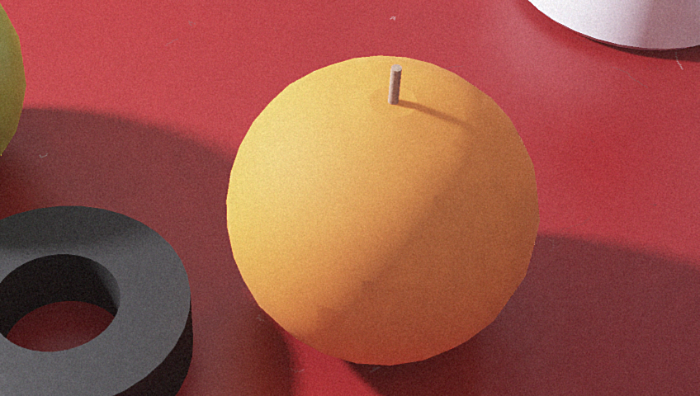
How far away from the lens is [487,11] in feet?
1.458

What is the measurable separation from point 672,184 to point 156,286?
0.537ft

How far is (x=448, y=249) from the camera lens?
287mm

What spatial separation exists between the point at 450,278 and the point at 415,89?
46 mm

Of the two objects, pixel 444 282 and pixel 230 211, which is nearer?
pixel 444 282

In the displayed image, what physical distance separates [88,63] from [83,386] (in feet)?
0.478

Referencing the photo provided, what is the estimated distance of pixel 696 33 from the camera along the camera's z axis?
42.6 centimetres

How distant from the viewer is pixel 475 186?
29.0 centimetres

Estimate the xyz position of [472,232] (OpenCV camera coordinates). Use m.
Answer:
(0.028, 0.008, 0.289)

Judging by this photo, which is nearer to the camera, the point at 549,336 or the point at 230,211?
the point at 230,211

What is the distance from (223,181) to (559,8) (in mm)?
136

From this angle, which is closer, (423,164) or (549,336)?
(423,164)

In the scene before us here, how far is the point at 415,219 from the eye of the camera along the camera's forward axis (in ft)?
0.932

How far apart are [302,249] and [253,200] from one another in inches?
0.74

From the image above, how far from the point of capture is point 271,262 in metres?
0.297

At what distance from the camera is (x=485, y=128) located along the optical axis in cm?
30.0

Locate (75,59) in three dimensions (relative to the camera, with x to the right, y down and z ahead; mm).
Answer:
(-90, -45, 414)

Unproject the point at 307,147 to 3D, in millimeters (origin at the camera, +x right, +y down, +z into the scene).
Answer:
(-10, -12, 292)

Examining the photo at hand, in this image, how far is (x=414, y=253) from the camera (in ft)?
0.935

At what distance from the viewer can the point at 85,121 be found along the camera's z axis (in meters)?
0.394

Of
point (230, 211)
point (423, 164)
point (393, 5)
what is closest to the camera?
point (423, 164)

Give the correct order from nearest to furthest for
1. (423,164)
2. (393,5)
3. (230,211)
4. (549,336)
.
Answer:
(423,164) < (230,211) < (549,336) < (393,5)

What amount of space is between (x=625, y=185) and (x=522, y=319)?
0.066m
